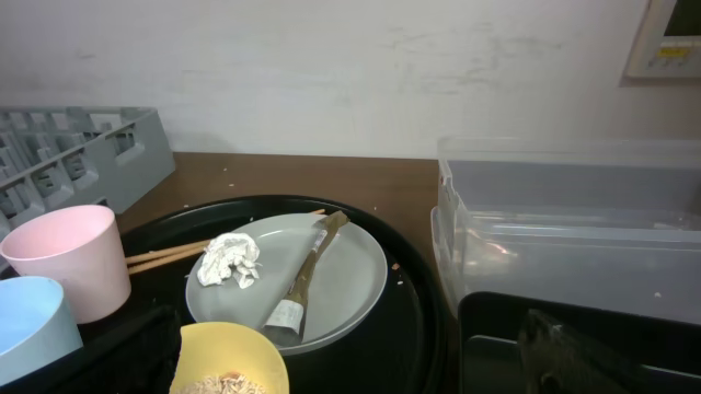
Is the yellow bowl at column 225, row 348 left or right of the gripper, and by how much?
Answer: 3.4 inches to the left
Is the pink cup at column 45, row 245 left or right of the gripper, and by how much?
Answer: 10.3 inches to the left
Is the light-blue cup at column 39, row 337 left or right of the gripper, and by how much?
Answer: 7.0 inches to the left
Is the round black tray at column 386, row 359 left or right of the gripper, and by how much?
Answer: 1.2 inches to the right
In this image, how far are the gripper's fingertips from the plate at column 346, row 286?
Answer: 10.0 inches
Distance from the jaw tips to the light-blue cup at column 39, row 337 along the approach axis?
Answer: 3.1 inches
